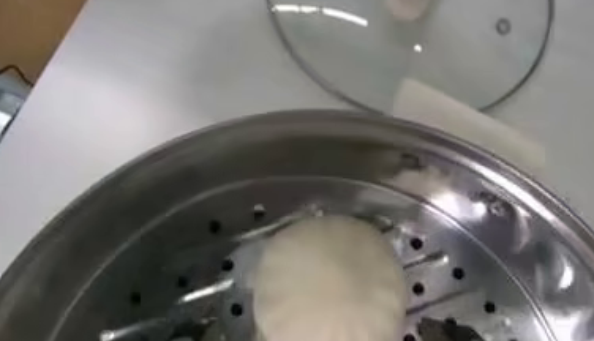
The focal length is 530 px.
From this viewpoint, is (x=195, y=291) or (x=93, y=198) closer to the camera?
(x=93, y=198)

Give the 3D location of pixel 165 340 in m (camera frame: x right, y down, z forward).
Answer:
(-0.066, 0.085, 0.256)

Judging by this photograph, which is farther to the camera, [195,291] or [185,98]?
[185,98]

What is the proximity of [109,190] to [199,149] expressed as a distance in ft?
0.13

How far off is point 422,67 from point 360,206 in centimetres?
24.5

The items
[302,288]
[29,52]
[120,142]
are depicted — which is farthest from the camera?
[29,52]

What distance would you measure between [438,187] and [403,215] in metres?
0.03

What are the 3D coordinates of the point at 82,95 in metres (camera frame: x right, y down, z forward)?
(-0.183, -0.063, 0.452)

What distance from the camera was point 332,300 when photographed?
0.23 m

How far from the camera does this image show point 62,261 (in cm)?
21.3

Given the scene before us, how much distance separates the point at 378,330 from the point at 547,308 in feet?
0.31

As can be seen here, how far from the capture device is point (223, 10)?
0.49 metres

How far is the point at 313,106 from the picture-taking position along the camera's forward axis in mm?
467

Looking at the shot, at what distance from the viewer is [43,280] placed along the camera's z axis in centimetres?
20.7

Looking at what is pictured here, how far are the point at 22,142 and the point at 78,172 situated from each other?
2.09 inches

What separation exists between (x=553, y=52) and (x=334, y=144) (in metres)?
0.36

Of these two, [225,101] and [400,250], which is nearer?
[400,250]

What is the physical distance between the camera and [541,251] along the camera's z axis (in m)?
0.24

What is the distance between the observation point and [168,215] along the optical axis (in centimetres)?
26.7

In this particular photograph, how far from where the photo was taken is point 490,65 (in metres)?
0.49

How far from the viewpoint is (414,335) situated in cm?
26.7

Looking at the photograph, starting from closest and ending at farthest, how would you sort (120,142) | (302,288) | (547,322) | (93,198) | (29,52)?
(93,198) → (302,288) → (547,322) → (120,142) → (29,52)

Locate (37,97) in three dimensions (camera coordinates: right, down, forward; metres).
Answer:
(-0.220, -0.062, 0.448)
